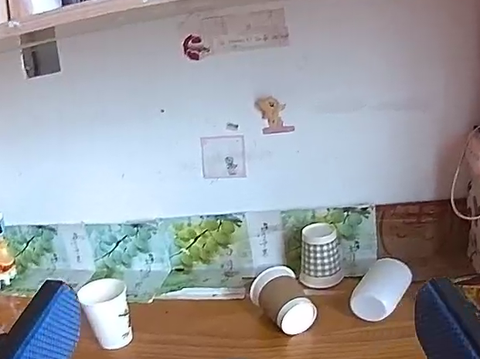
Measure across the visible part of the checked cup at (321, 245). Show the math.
Real span ≈ 10.6 cm
Edges: (321, 222), (321, 289)
Apparent span = 289 - 222 = 67 px
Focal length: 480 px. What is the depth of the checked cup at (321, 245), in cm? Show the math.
Depth = focal length × real span / apparent span = 480 × 10.6 / 67 = 75.9 cm
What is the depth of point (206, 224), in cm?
80.8
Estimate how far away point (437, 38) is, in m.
0.67
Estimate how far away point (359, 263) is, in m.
0.76
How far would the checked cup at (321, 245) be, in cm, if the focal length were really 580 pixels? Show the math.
Depth = focal length × real span / apparent span = 580 × 10.6 / 67 = 91.8 cm
